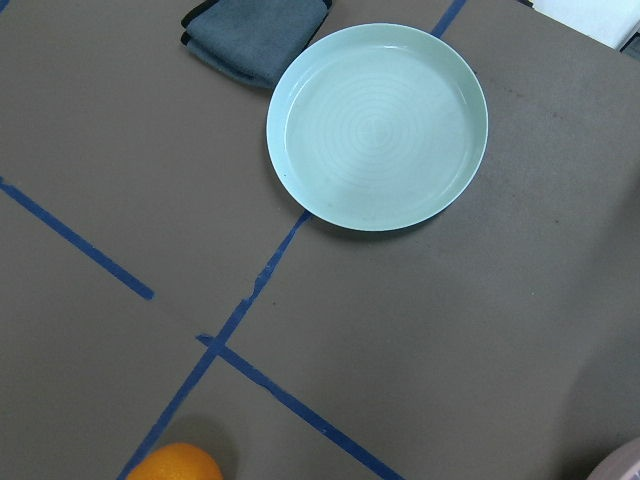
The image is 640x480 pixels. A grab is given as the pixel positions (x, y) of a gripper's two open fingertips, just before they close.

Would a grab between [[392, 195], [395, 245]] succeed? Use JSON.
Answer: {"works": true}

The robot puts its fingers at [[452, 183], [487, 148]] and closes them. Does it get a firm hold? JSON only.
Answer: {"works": false, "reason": "too_narrow"}

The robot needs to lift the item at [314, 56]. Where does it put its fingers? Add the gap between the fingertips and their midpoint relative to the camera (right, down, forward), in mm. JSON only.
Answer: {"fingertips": [[369, 185], [408, 251]], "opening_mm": 66, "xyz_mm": [57, -17, 389]}

